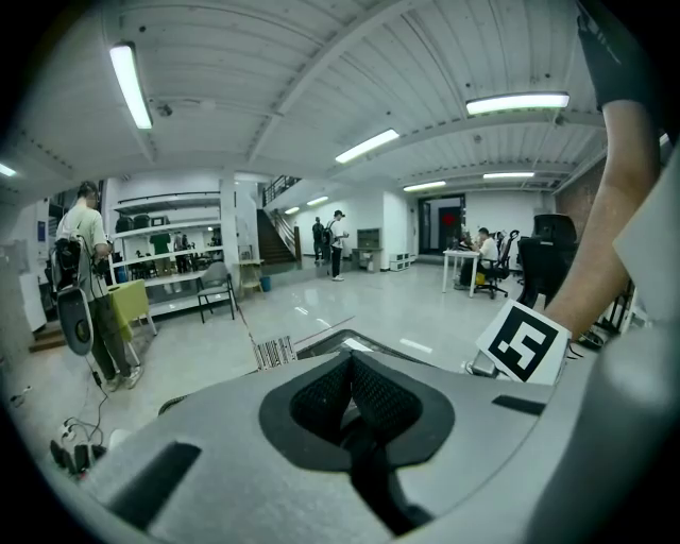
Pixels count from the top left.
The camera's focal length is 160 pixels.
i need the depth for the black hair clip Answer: Not in the image
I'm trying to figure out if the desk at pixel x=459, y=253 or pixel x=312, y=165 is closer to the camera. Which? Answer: The desk at pixel x=459, y=253
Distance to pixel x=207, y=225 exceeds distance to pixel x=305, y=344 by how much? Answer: 68 cm
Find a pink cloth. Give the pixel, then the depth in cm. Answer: Not in the image
